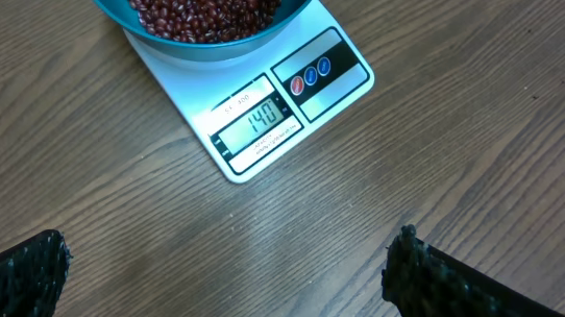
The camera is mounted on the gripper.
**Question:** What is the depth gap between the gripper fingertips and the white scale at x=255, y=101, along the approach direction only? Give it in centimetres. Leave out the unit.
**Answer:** 18.5

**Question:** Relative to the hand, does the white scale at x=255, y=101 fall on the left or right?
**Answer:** right

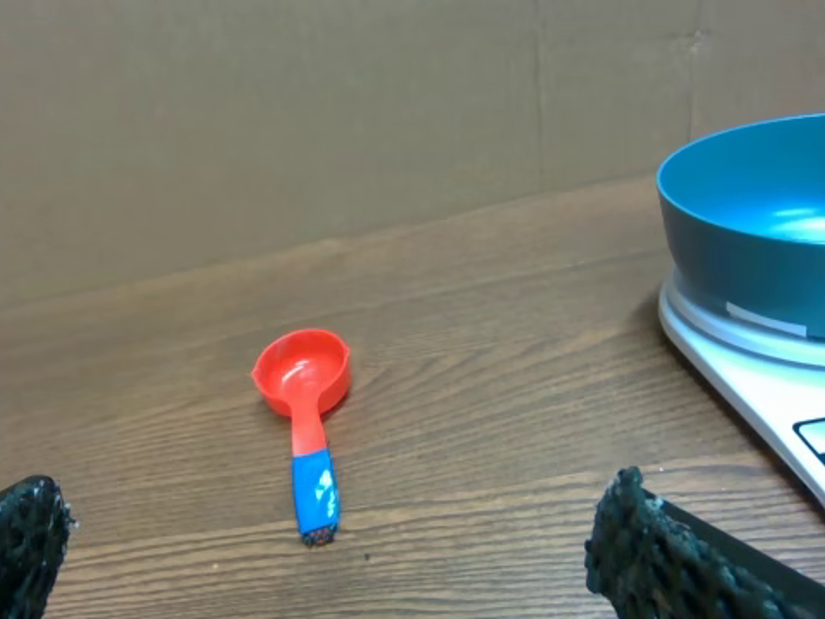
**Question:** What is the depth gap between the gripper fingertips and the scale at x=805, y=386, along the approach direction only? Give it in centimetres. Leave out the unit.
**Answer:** 15.5

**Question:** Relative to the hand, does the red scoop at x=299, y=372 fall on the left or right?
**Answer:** left

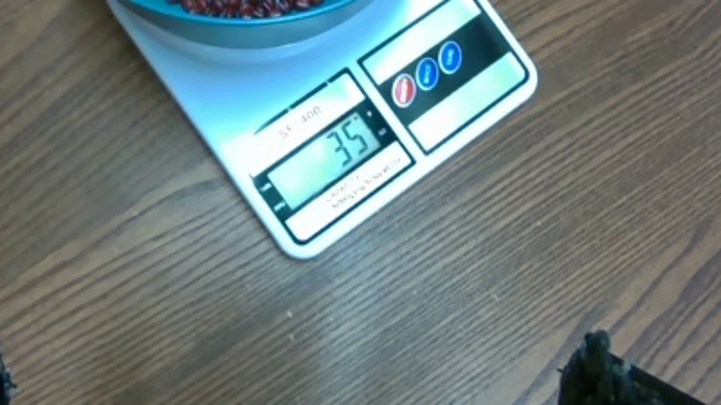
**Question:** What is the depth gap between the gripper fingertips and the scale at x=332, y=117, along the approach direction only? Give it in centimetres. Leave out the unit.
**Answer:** 18.4

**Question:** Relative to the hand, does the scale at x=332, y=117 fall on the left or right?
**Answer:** right

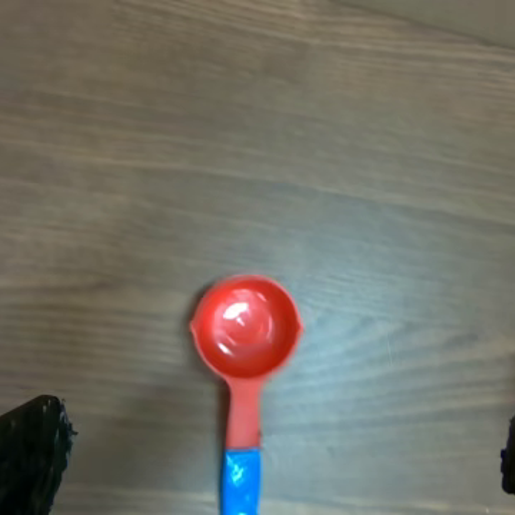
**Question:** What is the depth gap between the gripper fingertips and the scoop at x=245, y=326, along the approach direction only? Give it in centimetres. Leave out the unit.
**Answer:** 17.6

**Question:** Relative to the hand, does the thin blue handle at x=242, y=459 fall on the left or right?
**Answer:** left

